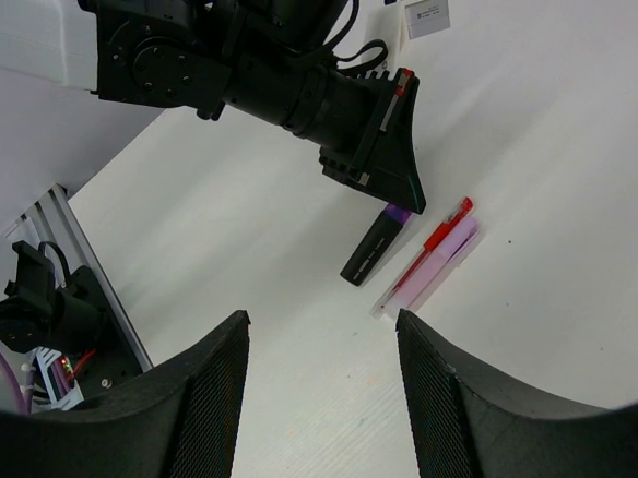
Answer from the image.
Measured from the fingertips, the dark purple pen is 0.265 m away.
